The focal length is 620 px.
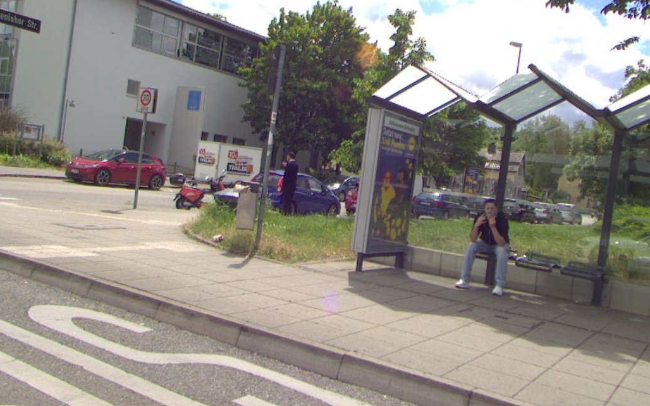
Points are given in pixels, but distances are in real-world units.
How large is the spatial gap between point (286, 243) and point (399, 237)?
1.82m

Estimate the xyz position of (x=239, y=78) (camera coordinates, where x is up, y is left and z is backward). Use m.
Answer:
(9.00, 6.45, -46.76)

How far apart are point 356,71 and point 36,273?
41.2m

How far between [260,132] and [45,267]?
38.9 metres

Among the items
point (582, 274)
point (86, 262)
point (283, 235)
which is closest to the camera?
point (86, 262)

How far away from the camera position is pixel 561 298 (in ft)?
29.0

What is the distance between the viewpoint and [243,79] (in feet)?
155

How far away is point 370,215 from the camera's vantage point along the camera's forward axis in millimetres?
8921

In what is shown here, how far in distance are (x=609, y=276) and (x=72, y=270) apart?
6.90 m

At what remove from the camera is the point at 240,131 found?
156 feet

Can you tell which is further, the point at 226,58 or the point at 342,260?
the point at 226,58

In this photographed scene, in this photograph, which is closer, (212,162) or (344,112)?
(212,162)

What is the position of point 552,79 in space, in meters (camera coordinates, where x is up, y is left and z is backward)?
(1.36, -2.61, -7.14)

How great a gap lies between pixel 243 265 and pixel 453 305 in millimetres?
2877

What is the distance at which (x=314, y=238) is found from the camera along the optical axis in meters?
11.2

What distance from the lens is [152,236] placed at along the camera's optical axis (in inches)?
416

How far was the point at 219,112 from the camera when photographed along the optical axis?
150ft

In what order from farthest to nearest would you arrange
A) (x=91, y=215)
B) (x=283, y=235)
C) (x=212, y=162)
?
(x=212, y=162) > (x=91, y=215) > (x=283, y=235)

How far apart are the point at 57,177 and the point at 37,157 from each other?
5168 millimetres

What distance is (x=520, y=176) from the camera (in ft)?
261

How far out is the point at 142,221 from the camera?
12973 millimetres

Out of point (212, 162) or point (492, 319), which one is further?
point (212, 162)

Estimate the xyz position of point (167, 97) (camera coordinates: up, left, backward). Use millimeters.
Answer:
(6850, 10580, -41931)
